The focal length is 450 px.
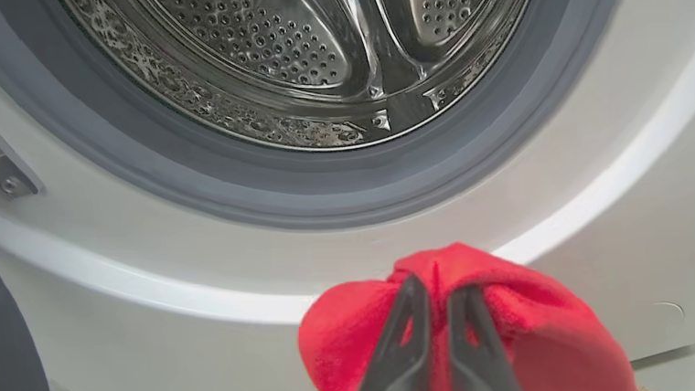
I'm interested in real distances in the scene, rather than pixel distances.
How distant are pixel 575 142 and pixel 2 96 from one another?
0.312m

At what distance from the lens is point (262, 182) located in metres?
0.292

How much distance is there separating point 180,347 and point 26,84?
203 mm

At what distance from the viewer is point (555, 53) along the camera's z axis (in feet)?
0.797

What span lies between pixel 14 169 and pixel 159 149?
0.075 m

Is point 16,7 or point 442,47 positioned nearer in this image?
point 16,7

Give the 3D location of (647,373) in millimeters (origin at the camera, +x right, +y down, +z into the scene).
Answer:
(348, 207, 450)

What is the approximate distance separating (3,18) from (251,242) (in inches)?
6.61

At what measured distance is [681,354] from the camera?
1.509 ft

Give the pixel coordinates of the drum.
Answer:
[284, 25]

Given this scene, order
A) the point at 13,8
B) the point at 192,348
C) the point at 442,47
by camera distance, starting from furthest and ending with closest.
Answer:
1. the point at 442,47
2. the point at 192,348
3. the point at 13,8

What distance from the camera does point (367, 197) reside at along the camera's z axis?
0.307m

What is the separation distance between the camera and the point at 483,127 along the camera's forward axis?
27.5cm

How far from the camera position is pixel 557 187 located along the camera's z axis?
28.6 cm

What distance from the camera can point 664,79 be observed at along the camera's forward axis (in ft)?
0.782

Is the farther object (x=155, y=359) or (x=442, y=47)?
(x=442, y=47)

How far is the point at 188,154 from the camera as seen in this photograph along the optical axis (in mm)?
284

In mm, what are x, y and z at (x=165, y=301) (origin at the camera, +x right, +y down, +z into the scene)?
(-122, 73, 324)
